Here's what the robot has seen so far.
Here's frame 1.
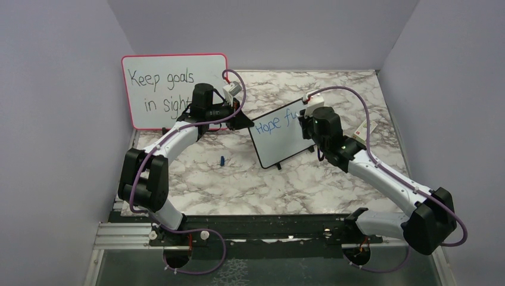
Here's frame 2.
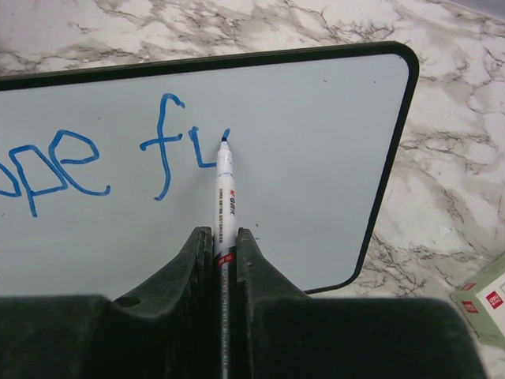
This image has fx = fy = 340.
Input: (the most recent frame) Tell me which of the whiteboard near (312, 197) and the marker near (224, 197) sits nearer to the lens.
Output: The marker.
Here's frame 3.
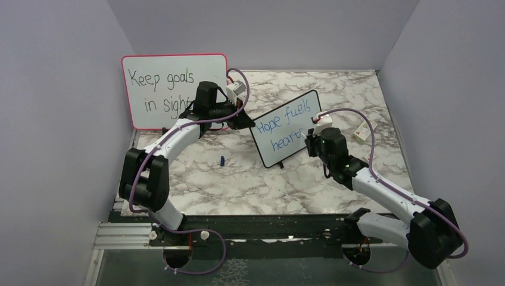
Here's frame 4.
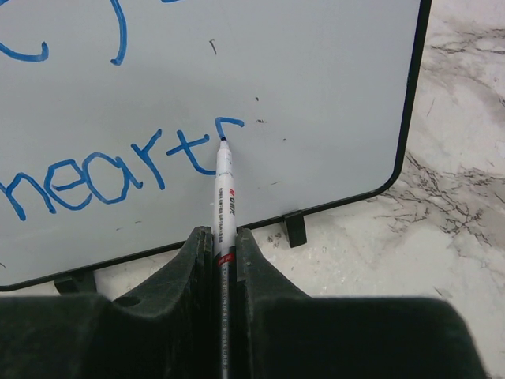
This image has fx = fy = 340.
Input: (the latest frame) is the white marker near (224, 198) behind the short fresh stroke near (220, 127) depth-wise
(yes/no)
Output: No.
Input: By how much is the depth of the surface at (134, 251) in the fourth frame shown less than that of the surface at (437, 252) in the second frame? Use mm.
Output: 135 millimetres.
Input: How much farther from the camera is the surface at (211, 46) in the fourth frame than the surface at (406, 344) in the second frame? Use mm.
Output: 126 millimetres.
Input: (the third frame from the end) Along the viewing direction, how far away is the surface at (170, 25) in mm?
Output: 398 millimetres.
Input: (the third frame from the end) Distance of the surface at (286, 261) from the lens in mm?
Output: 269 millimetres.
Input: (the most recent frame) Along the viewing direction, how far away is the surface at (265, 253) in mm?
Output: 264 millimetres.
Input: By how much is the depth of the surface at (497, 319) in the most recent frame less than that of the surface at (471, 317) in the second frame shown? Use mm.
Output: 79 millimetres.
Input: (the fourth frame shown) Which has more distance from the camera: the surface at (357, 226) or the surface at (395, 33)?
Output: The surface at (357, 226).
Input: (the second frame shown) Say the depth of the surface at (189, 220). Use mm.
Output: 223 millimetres.
